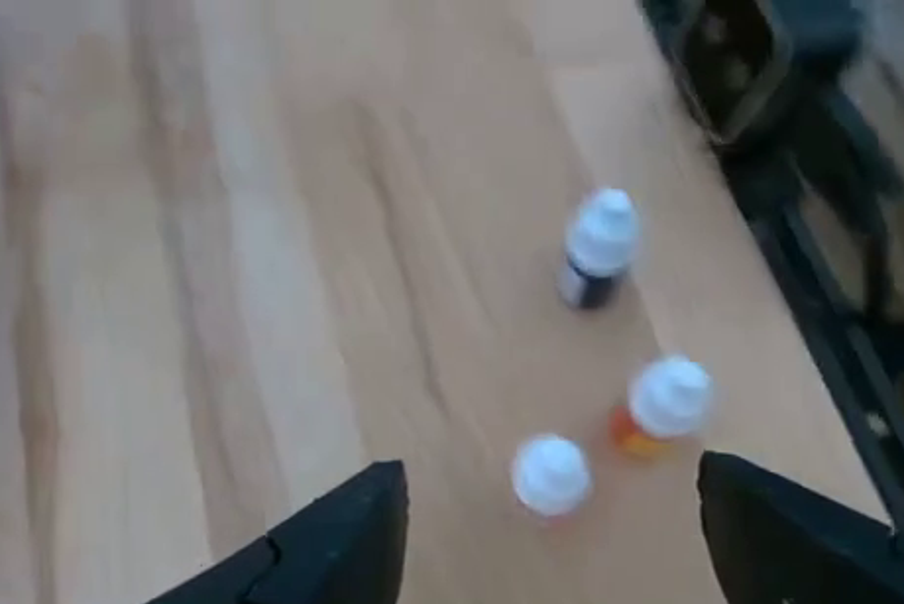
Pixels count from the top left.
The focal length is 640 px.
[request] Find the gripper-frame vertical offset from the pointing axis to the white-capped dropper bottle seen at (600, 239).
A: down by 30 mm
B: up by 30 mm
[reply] B: up by 30 mm
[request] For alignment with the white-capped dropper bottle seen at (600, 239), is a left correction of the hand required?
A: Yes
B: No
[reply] B: No
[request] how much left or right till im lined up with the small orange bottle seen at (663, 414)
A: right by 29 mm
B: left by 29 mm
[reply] A: right by 29 mm
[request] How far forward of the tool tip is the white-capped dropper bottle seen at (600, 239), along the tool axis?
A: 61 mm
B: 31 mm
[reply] A: 61 mm
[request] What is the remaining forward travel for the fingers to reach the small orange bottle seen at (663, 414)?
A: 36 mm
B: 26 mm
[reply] A: 36 mm
